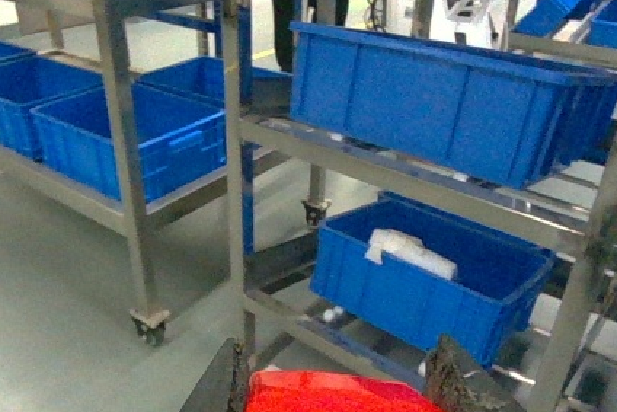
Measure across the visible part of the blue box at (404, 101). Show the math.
Real size ≈ 57.9 cm
Edge pixels: (295, 83), (596, 134)
Size in the image = √((596 - 295)² + (134 - 83)²) = 305 px
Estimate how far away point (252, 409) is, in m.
0.079
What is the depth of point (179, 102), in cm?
165.9
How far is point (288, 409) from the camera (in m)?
0.078
